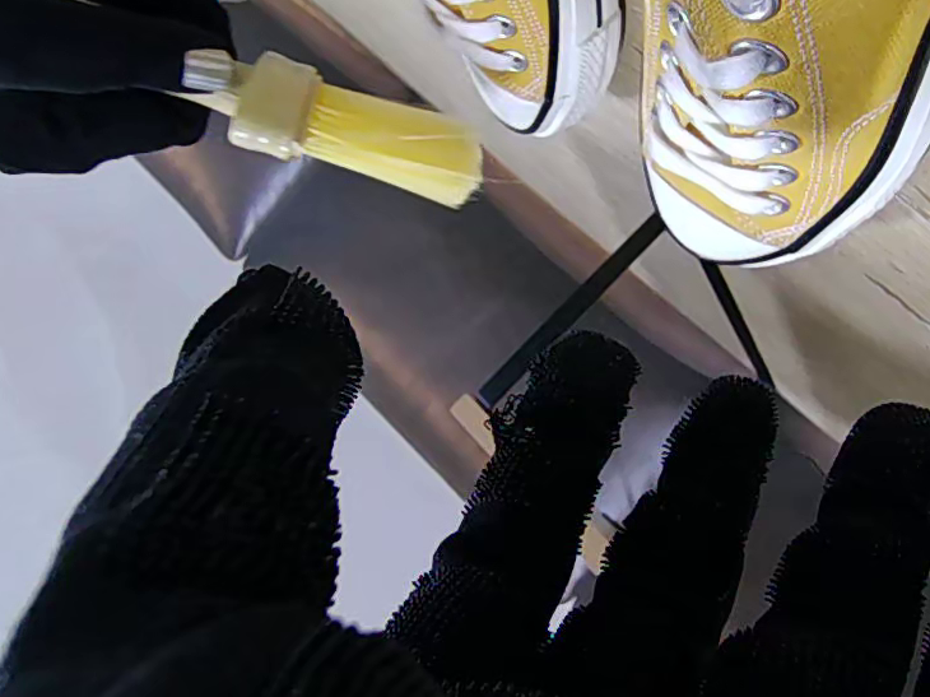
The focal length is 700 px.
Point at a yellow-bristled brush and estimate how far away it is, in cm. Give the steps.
Position in the image: (344, 129)
Edge pixels: (224, 89), (481, 174)
Apparent size = sqrt((481 - 224)^2 + (174 - 89)^2) = 271 px
Actual size: about 8.9 cm
Depth = focal length * actual size / apparent size = 700 * 8.9 / 271 = 23.0 cm
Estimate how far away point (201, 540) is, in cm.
6.4
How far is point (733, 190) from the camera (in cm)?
20.1
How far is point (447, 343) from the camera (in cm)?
56.0
